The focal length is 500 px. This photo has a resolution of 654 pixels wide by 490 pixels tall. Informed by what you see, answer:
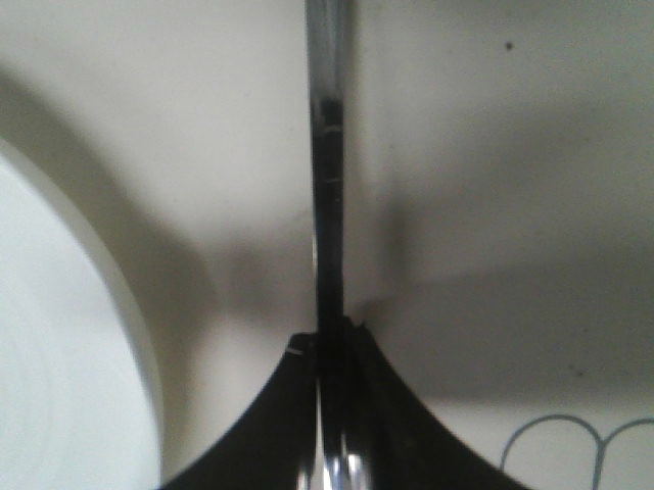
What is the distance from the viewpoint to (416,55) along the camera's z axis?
4.44 inches

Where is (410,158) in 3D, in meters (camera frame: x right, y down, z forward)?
(0.020, -0.018, 0.118)

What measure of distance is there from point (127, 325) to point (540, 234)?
10.1cm

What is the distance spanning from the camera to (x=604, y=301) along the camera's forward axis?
0.12m

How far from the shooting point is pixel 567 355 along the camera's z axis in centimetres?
12.6

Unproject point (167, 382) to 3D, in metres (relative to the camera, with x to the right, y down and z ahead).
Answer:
(-0.044, 0.042, 0.141)

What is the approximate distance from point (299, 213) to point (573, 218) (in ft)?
0.21

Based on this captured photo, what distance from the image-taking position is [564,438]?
0.13 m

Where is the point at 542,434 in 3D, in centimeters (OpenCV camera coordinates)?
(5.7, 5.2, 13.2)

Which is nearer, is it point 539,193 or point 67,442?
point 539,193

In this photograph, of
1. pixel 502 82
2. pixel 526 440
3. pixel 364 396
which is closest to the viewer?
pixel 364 396

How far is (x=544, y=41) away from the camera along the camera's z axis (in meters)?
0.11

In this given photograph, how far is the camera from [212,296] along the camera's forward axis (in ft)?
0.44

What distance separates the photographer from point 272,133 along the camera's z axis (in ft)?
0.40

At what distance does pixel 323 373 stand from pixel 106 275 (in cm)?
5.7

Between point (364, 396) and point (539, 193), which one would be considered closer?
point (364, 396)

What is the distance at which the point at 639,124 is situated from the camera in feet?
0.36

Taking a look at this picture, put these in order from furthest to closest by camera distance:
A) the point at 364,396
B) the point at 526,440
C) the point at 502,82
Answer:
the point at 526,440
the point at 502,82
the point at 364,396

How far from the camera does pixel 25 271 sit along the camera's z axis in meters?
0.13

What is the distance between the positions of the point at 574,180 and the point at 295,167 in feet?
0.21

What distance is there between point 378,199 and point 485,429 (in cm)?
6.7

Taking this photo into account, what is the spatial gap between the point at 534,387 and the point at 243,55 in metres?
0.11
